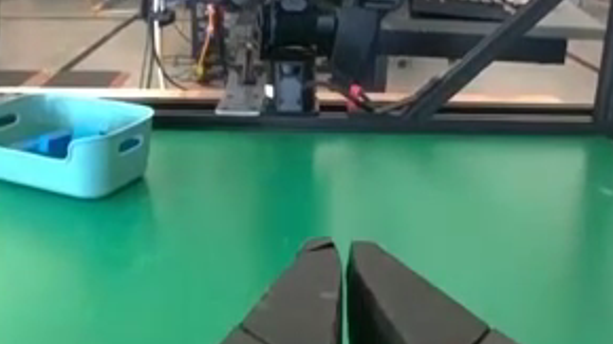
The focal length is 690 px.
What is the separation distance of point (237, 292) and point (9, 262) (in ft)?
0.540

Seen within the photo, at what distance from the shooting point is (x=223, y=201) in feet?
1.887

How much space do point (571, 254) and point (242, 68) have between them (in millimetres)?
445

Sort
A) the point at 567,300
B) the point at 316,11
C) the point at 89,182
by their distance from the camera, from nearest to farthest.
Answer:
the point at 567,300 < the point at 89,182 < the point at 316,11

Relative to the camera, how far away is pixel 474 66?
772mm

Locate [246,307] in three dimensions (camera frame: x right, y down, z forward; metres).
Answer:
(-0.037, 0.082, 0.421)

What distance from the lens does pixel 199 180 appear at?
0.621m

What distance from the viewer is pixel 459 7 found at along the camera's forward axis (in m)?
1.300

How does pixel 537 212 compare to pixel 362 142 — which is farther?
pixel 362 142

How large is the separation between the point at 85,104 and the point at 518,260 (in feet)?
1.413

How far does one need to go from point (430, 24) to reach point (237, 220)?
86.7 centimetres

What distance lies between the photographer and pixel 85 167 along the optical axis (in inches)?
22.32

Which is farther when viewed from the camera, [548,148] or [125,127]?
[548,148]

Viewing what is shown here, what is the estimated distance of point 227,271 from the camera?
0.463m

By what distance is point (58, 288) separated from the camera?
43.8 centimetres

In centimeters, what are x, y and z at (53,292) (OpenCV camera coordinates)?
(-16.1, 7.6, 43.2)

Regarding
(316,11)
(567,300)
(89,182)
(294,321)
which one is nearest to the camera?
(294,321)

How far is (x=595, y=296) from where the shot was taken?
47.0 centimetres

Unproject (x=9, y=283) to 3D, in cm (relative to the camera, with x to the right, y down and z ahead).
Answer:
(-19.3, 7.3, 43.9)

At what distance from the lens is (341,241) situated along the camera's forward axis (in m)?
0.520

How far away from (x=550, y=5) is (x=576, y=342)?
45.7cm

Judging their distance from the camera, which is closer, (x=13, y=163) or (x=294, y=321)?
(x=294, y=321)

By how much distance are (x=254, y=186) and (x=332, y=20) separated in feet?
0.758
